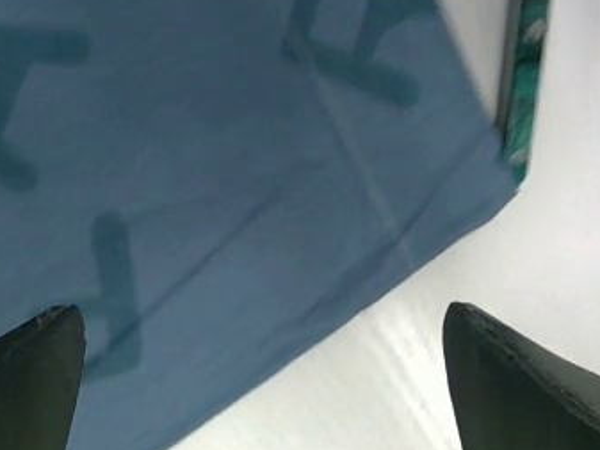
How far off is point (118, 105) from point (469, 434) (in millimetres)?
134

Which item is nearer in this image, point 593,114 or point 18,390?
point 18,390

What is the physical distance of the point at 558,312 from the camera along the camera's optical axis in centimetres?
30.8

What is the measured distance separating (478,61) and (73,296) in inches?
6.31

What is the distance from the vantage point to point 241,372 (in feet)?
0.823

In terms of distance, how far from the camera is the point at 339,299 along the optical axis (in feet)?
0.844

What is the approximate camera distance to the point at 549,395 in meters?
0.096

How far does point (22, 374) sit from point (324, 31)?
150mm

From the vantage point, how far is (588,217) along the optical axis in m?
0.296

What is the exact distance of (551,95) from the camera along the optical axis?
26.8 centimetres

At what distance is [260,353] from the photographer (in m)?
0.251

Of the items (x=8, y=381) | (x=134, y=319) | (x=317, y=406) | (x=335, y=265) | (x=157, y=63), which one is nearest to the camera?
(x=8, y=381)

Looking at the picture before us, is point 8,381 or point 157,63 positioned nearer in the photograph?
point 8,381

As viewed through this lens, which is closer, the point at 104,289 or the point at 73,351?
the point at 73,351

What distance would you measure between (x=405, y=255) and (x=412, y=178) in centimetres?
2.9

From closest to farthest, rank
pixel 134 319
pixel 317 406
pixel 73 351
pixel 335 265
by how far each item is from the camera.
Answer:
pixel 73 351, pixel 134 319, pixel 335 265, pixel 317 406

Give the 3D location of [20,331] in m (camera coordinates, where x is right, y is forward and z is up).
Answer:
(-0.051, 0.124, -0.020)

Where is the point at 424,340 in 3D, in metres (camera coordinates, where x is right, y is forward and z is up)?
(0.050, 0.283, -0.047)

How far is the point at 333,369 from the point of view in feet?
0.884

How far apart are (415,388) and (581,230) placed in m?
0.096

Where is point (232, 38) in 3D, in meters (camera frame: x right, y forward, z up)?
(-0.021, 0.211, 0.057)

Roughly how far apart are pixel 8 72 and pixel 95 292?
0.073 metres

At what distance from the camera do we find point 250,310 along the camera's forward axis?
0.799 ft
